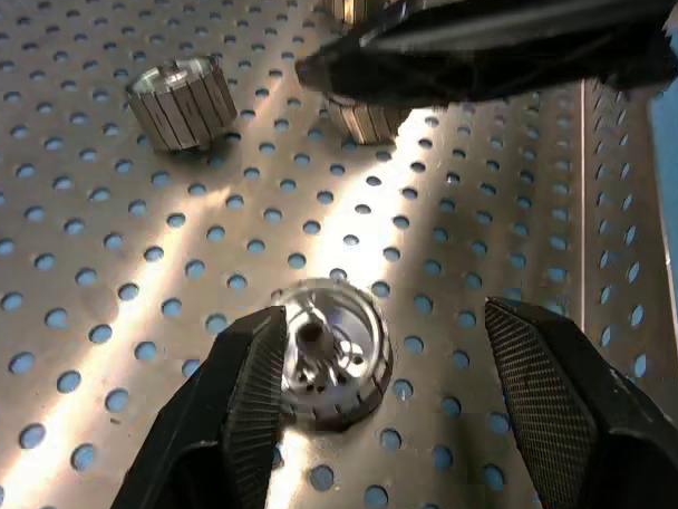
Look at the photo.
Pixel (21, 208) has a depth from the camera of 150 millimetres.
As for pixel (247, 77) and pixel (543, 233), the farther away is pixel (247, 77).
The depth gap between pixel (400, 286) and the farther pixel (190, 172) is 22 millimetres.
Pixel (553, 32) is at a depth of 89 millimetres.
In this image, the depth of pixel (515, 173) is roughly 181 millimetres.
From pixel (247, 77) to pixel (515, 173) it is 126 millimetres.
The straight-line distance between pixel (190, 172) and pixel (21, 208) is 57 millimetres.
